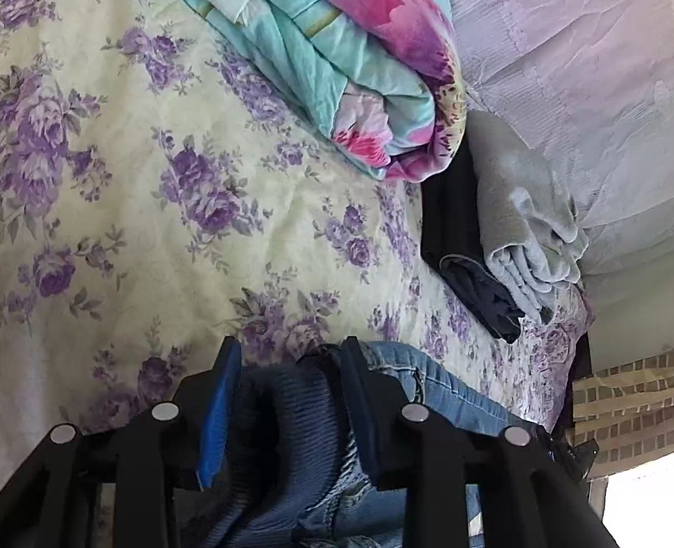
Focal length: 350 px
In the comparison between the point at (370,116) and the point at (259,460), the closer to the camera is the point at (259,460).
In this image, the depth of the point at (216,203) is roughly 152 mm.
Of the point at (347,192) and the point at (255,324), nearest the camera position is the point at (255,324).
The point at (255,324) and the point at (370,116) sit about 154 mm from each other.
